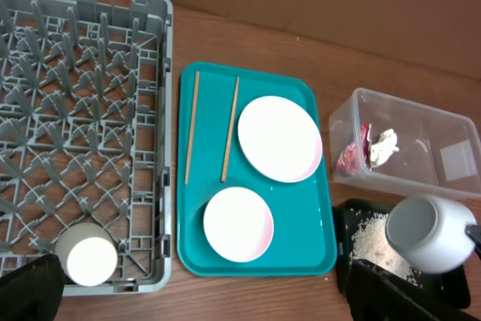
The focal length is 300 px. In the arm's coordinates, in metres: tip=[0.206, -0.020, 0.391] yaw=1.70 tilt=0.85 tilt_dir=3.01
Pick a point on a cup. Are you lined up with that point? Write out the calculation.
Cup: at (89, 261)
Spot straight below the gripper: (130, 274)
Offset right in the picture ≈ -0.054 m
Offset up in the picture ≈ 0.013 m
Picture right, in the arm's axes = (cos(yaw), sin(yaw)) = (cos(1.70), sin(1.70)) = (-0.129, 0.992)
Picture up, in the arm's axes = (-sin(yaw), cos(yaw)) = (-0.992, -0.129)
Move = offset right · picture right + offset up · picture up = -0.054 · (-0.129, 0.992) + 0.013 · (-0.992, -0.129) = (-0.006, -0.055) m
Target = tip + move = (0.206, -0.020) + (-0.006, -0.055) = (0.200, -0.075) m
Length of the move = √((-0.006)² + (-0.055)²) = 0.055 m
Lined up (within 0.02 m)? 0.055 ≥ 0.02, so no
